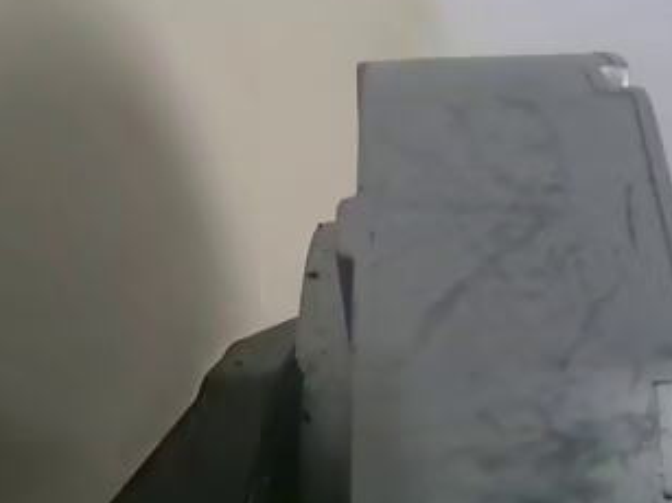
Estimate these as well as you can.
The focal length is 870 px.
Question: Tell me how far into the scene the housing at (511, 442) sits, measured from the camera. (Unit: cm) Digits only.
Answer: 7

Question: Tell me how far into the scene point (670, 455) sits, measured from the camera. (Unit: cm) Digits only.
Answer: 6

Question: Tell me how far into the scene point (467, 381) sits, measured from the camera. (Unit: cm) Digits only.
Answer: 7

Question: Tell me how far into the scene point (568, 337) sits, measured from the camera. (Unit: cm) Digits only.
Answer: 7

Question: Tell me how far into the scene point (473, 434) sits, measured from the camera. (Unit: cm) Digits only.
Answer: 7

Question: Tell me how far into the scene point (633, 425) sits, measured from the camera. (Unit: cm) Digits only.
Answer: 7

